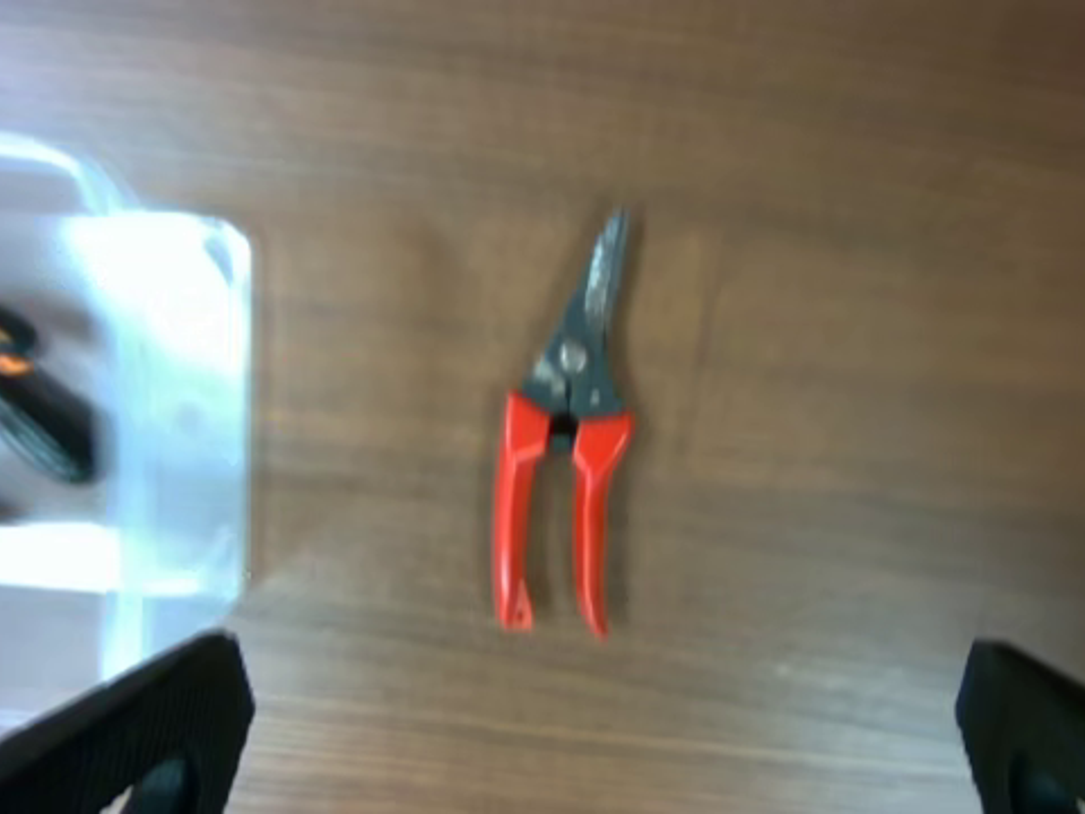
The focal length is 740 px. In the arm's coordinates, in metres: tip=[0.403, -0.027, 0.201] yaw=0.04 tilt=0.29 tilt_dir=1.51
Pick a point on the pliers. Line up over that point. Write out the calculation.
Pliers: pixel (563, 414)
Going straight down, the gripper lands at: (593, 425)
Error right in the picture: about -0.011 m
Error up in the picture: about 0.003 m
Picture right, in the arm's axes = (cos(yaw), sin(yaw)) = (cos(0.04), sin(0.04)) = (0.999, 0.040)
Picture up, in the arm's axes = (-sin(yaw), cos(yaw)) = (-0.040, 0.999)
Move = error right * picture right + error up * picture up = -0.011 * (0.999, 0.040) + 0.003 * (-0.040, 0.999) = (-0.011, 0.003) m
New position = tip + move = (0.403, -0.027) + (-0.011, 0.003) = (0.392, -0.024) m
Length of the move = sqrt((-0.011)^2 + 0.003^2) = 0.011 m
Lined up already (within 0.02 m)? 0.011 < 0.02, so yes
